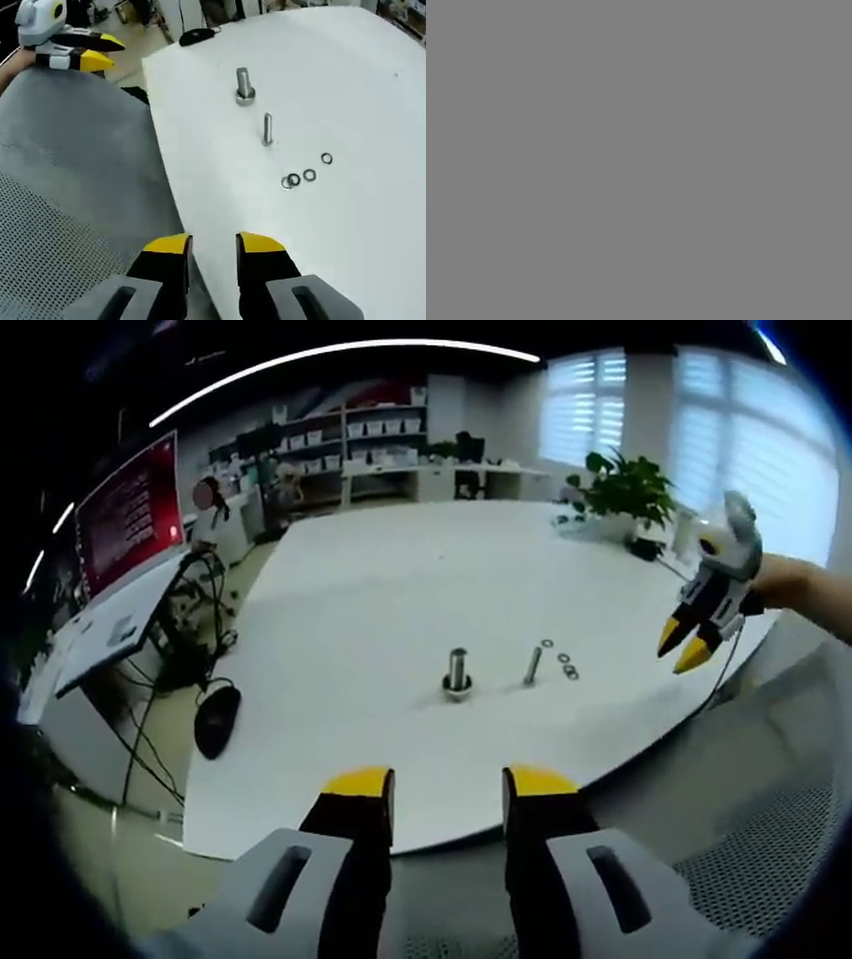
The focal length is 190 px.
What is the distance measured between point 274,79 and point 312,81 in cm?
8.0

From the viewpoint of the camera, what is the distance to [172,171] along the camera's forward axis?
0.28m

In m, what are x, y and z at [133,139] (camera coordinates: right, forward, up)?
(-0.142, 0.313, 0.036)

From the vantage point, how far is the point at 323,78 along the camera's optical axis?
12.27 inches

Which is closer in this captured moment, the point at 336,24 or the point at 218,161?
the point at 218,161

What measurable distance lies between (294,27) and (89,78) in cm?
59.2

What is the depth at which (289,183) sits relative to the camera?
234mm

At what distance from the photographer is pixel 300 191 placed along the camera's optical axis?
225 millimetres

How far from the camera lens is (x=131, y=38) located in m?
2.99

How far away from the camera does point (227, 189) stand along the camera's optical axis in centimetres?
24.8

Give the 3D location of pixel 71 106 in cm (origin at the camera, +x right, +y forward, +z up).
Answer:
(-20.8, 20.6, 7.7)

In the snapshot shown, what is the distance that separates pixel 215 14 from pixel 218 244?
240.2 cm

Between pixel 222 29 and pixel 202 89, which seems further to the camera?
pixel 222 29

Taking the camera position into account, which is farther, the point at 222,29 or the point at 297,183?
the point at 222,29

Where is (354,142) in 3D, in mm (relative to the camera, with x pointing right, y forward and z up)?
(228, 235, 26)

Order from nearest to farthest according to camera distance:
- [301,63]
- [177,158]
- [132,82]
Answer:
1. [177,158]
2. [301,63]
3. [132,82]

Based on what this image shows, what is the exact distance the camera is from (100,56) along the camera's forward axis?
0.625 feet

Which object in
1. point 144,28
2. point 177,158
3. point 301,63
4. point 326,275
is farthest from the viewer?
point 144,28

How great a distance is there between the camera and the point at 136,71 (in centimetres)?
215.3

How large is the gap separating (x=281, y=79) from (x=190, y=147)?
0.22m

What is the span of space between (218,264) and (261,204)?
0.09 m

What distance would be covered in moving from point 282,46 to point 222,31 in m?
0.22

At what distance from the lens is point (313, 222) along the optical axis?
0.20 meters
